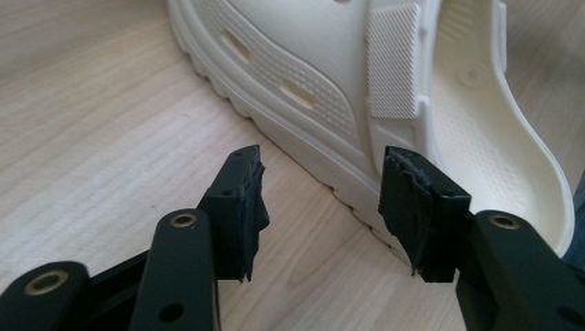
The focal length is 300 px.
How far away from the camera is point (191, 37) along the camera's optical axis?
0.502 ft

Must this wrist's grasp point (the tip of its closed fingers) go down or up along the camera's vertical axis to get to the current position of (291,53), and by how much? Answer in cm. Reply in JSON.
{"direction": "up", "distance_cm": 5.0}

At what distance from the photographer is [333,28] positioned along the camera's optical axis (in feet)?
0.385

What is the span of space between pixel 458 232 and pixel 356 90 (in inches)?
2.68

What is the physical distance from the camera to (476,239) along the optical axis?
0.221 ft

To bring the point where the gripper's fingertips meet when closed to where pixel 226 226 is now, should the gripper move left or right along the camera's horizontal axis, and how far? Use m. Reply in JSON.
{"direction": "left", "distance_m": 0.025}

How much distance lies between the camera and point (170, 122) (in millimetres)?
153

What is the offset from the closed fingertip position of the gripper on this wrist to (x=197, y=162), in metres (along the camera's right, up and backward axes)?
(-0.058, 0.004, -0.040)

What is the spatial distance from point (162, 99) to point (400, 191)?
12.7cm

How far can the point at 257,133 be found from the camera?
0.166 metres

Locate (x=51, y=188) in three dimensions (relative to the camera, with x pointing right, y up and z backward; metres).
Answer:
(-0.104, -0.010, -0.129)

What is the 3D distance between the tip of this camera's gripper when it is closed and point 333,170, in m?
0.039

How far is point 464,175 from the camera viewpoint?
17.6 centimetres

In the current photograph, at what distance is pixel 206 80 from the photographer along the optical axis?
0.166m

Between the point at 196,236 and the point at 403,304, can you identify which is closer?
the point at 196,236

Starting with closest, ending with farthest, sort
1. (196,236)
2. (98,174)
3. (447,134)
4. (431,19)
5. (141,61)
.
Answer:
(196,236), (431,19), (98,174), (141,61), (447,134)

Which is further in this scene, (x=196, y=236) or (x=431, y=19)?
(x=431, y=19)

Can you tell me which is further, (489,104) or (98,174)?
(489,104)

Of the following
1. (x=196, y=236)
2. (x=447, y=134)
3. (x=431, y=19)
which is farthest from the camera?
(x=447, y=134)

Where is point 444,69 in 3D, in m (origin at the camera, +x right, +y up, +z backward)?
(0.090, 0.057, -0.176)

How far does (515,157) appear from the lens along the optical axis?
0.164 metres

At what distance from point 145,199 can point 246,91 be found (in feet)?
0.231

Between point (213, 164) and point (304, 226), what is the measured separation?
57mm

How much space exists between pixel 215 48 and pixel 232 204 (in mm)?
104

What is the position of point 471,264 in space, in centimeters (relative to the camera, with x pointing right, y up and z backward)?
(4.3, -2.4, -7.1)

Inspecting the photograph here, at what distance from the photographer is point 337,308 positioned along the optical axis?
152 millimetres
